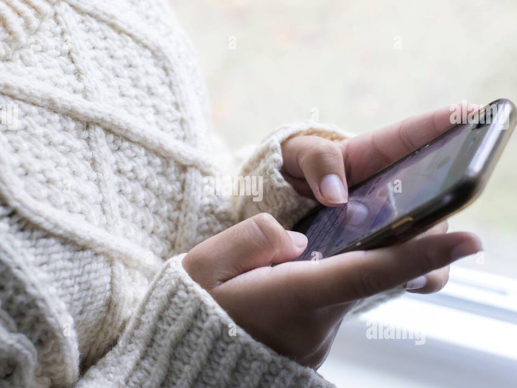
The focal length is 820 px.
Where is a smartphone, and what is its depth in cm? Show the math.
Pixel: (413, 187)
Edges: (297, 259), (516, 121)
Size in the image = √((516 − 297)² + (259 − 121)²) = 259 px
Real size ≈ 12.0 cm
Distance = focal length × real size / size in the image = 820 × 12.0 / 259 = 38.0 cm
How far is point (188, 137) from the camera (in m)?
0.48
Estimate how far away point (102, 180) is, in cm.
43.2
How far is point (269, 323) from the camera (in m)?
0.40
